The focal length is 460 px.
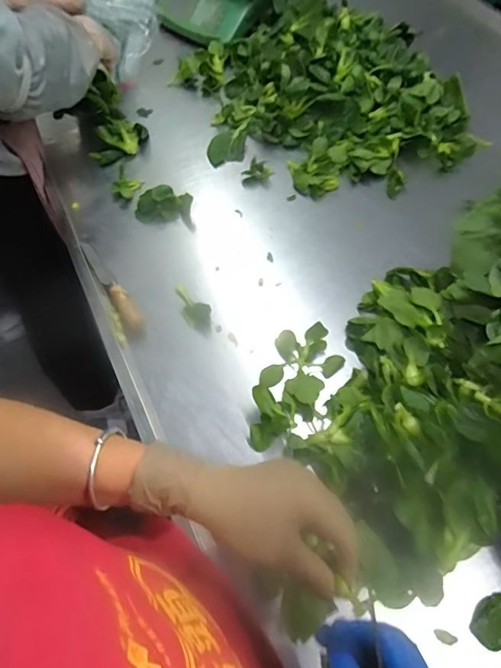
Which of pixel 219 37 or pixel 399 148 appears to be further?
pixel 219 37

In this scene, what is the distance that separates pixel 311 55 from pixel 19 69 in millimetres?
583

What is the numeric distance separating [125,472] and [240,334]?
1.111ft

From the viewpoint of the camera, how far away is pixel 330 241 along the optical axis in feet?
2.398

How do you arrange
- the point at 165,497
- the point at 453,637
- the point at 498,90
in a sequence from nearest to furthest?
1. the point at 165,497
2. the point at 453,637
3. the point at 498,90

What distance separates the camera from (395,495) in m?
0.476

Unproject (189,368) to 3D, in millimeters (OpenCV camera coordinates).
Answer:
(-84, 48, 629)

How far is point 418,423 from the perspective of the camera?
1.652 ft

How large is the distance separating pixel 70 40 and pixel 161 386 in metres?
0.530

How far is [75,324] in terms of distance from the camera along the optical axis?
1.640 metres

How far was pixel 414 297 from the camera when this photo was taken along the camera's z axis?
0.619 metres

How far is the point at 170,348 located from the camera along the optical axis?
25.75 inches

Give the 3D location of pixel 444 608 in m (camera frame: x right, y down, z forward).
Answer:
(0.206, 0.290, 0.485)

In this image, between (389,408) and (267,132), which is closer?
(389,408)

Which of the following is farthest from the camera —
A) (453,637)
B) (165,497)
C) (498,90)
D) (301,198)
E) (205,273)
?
(498,90)

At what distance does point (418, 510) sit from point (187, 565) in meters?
0.246

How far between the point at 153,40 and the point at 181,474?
946 millimetres

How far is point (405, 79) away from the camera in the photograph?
2.668 feet

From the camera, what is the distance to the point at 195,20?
3.367 ft

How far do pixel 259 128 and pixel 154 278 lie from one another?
373 mm

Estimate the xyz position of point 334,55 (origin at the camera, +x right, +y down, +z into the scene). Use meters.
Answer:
(0.158, -0.521, 0.859)

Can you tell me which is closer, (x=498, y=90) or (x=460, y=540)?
(x=460, y=540)

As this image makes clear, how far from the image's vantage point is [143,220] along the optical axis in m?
0.786
